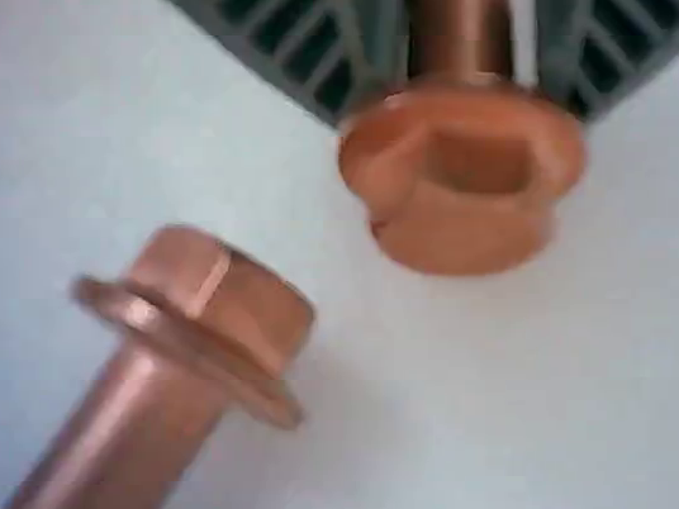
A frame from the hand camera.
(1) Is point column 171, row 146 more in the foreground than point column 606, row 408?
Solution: Yes.
